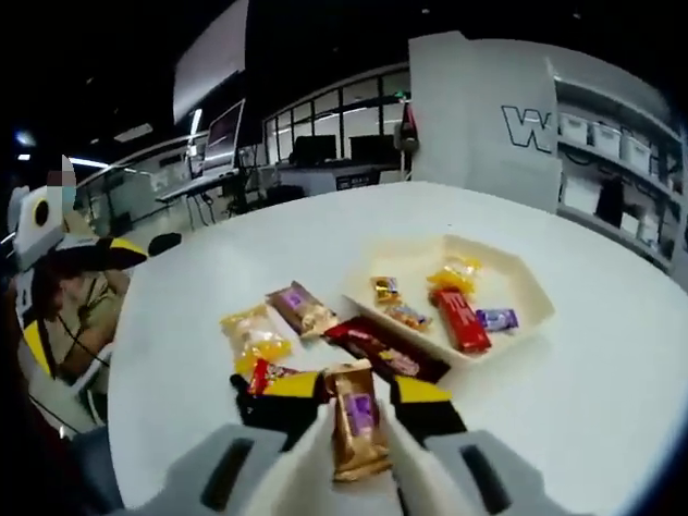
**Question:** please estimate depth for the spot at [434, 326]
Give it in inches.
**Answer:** 7.1in.

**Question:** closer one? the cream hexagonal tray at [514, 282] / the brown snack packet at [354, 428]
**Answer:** The brown snack packet.

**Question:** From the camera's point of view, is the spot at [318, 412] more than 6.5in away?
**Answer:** Nope.

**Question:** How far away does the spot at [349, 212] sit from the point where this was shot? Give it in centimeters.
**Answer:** 53.6cm.

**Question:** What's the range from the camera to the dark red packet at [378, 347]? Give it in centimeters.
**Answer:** 15.4cm.

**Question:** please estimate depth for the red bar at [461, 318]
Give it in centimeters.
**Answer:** 16.5cm.

